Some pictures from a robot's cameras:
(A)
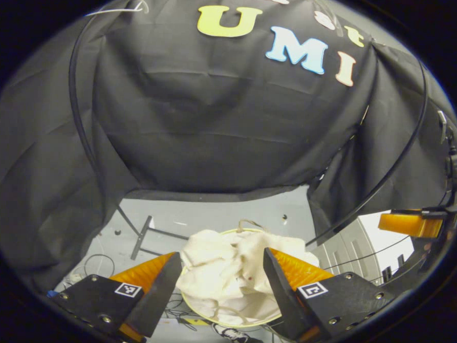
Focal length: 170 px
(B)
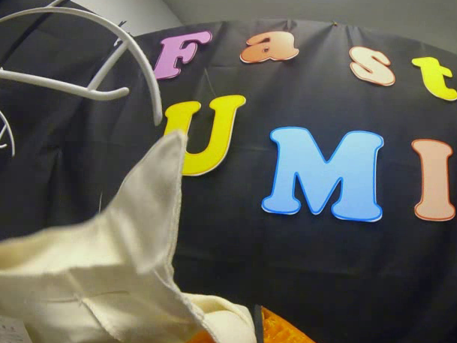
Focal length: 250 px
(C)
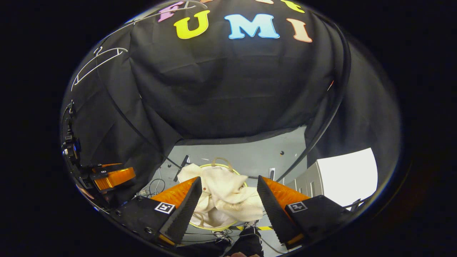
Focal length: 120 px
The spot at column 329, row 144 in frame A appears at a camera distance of 107cm.
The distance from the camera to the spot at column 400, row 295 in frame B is 48cm.
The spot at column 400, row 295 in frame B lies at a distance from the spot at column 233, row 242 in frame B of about 55cm.
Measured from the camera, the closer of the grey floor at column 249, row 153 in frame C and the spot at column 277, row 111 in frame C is the spot at column 277, row 111 in frame C.
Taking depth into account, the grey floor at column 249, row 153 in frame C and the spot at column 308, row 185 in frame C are 85cm apart.
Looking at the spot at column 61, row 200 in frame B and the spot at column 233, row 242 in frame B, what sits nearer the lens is the spot at column 233, row 242 in frame B.
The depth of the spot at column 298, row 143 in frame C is 113cm.
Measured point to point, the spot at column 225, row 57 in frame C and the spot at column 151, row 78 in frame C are 64cm apart.
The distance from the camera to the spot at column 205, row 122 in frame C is 112cm.
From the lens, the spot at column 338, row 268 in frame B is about 56cm away.
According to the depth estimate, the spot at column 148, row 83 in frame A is 60cm from the camera.
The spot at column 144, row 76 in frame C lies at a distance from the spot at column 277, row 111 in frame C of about 126cm.
